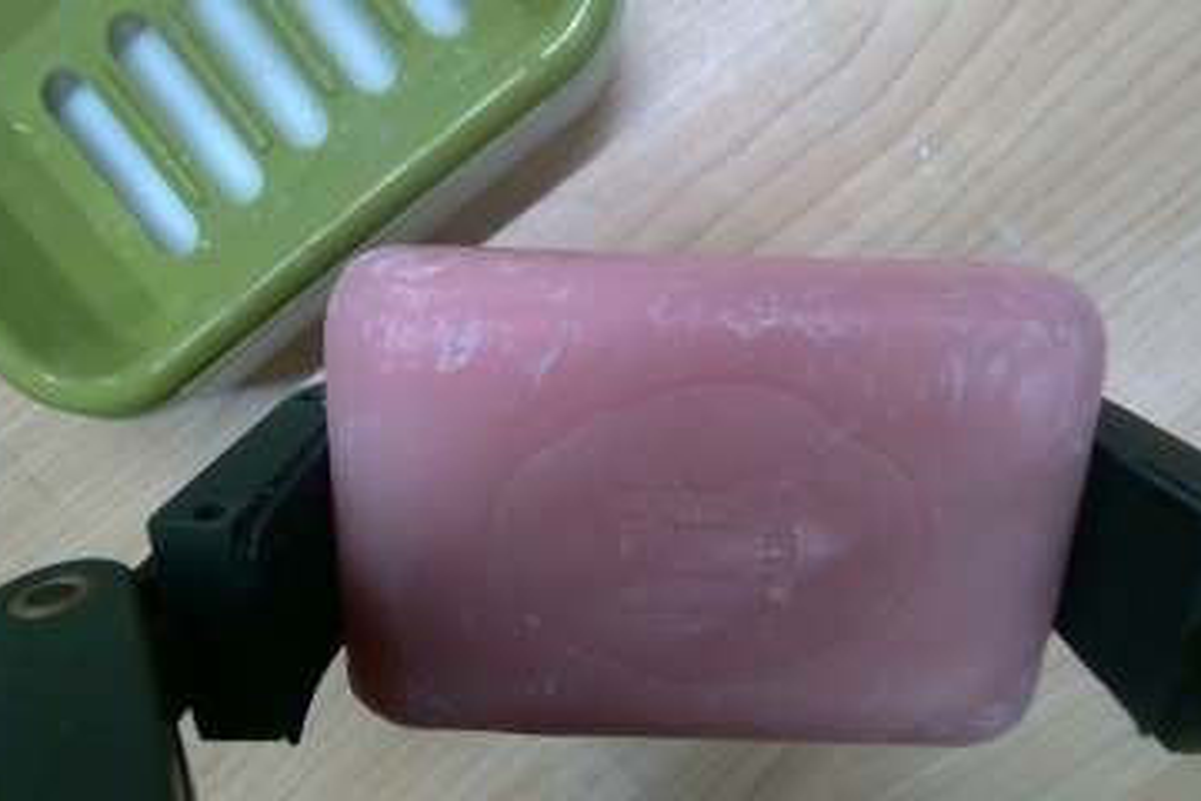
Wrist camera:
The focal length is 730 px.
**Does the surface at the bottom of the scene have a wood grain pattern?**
Yes, it does.

**what is distance of the pink soap bar near [715, 495] to the camera**
72 mm

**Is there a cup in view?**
No, there isn't.

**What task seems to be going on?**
Moving a bar of soap to or from a soap dish.

**I'd like the real length of the pink soap bar near [715, 495], please.**
77 mm

**Roughly how far is the pink soap bar near [715, 495] from the green soap dish near [151, 185] in the actual scene?**
136 mm

